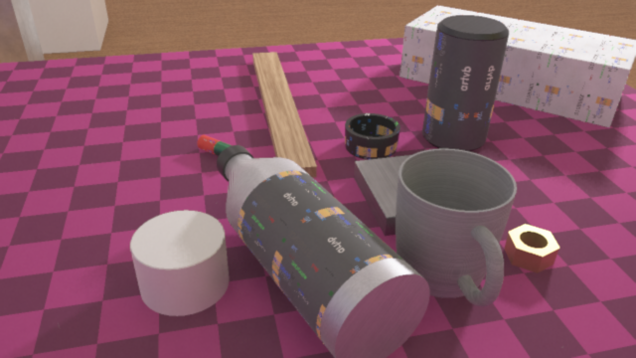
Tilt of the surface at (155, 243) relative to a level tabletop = 0 degrees
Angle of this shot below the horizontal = 33 degrees
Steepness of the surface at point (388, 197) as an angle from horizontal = 0 degrees
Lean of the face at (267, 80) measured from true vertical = 90 degrees
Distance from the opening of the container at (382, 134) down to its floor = 2.2 centimetres
